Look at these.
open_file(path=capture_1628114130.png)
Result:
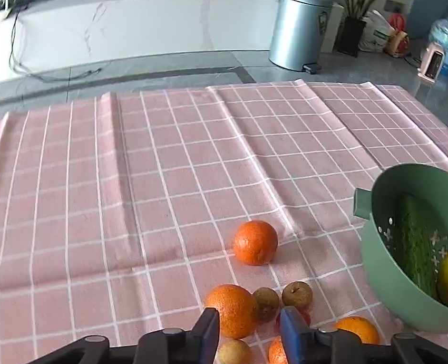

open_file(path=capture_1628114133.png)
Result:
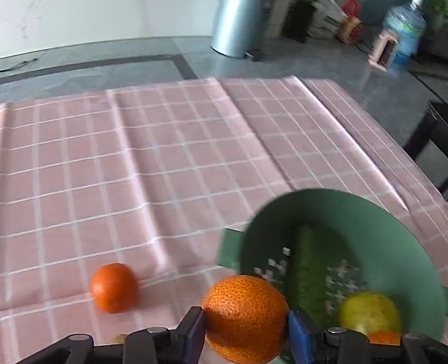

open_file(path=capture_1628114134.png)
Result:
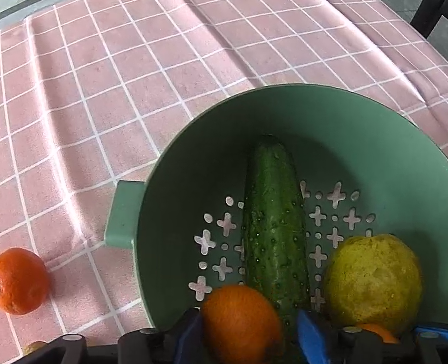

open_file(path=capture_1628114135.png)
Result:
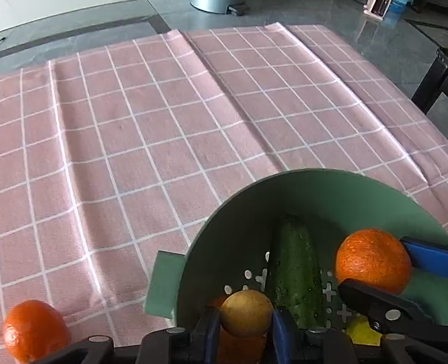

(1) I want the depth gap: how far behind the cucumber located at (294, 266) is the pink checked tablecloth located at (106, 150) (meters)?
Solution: 0.103 m
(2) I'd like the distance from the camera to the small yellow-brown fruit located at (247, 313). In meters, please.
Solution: 0.141 m
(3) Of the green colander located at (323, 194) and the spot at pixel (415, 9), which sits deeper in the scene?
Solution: The spot at pixel (415, 9)
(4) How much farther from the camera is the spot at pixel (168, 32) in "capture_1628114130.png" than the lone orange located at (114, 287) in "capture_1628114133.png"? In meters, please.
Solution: 1.315 m
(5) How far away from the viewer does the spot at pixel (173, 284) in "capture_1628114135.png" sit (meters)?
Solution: 0.161 m
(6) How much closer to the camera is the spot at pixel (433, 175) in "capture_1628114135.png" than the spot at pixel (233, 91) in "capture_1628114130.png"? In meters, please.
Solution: 0.225 m
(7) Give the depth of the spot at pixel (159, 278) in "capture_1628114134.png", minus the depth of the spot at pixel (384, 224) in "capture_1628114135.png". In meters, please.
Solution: -0.070 m
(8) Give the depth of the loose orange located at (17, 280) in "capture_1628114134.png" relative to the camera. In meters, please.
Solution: 0.183 m
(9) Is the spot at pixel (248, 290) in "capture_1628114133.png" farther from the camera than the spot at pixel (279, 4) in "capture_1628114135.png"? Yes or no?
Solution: No
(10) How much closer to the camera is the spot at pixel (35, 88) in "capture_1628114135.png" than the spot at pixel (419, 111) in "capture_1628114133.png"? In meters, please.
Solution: 1.367 m
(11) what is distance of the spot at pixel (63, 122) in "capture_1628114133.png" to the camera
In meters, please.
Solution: 0.453 m
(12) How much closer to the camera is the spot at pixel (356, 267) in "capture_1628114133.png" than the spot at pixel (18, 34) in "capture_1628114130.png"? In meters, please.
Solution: 0.953 m
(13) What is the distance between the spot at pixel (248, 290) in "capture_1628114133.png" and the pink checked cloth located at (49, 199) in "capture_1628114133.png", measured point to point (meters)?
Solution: 0.302 m
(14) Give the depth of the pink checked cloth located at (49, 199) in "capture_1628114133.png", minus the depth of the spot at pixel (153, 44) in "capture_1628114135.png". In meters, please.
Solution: -0.084 m
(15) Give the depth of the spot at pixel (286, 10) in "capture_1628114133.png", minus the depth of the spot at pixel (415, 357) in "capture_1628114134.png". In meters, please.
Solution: 1.686 m
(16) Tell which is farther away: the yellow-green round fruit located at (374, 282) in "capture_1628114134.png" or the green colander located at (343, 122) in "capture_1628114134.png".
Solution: The green colander
